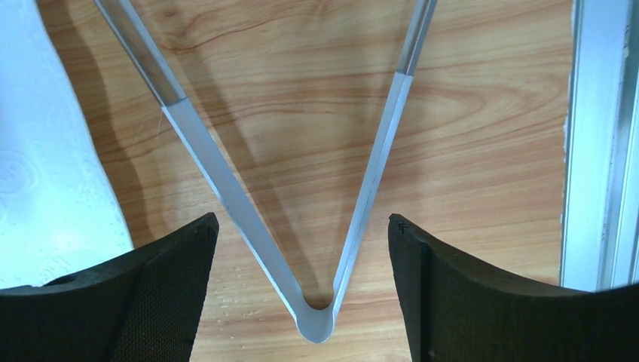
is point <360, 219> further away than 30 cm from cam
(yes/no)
no
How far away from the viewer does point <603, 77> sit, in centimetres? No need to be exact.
approximately 16 cm
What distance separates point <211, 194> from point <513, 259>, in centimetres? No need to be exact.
approximately 17 cm
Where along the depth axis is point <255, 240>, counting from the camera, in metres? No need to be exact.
approximately 0.17 m
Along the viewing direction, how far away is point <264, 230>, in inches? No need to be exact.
approximately 7 in
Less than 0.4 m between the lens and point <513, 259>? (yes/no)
yes
